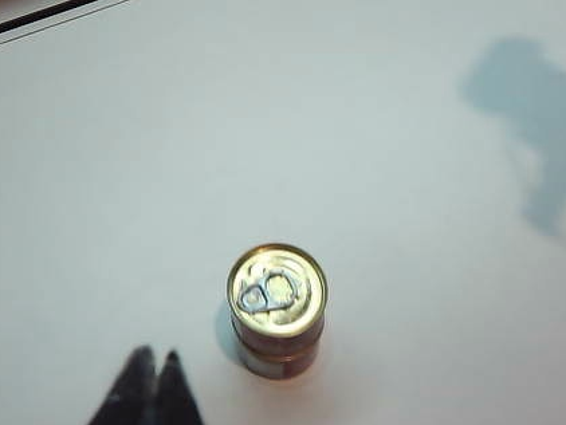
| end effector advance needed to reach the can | 0.186m |
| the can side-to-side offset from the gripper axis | right: 0.040m |
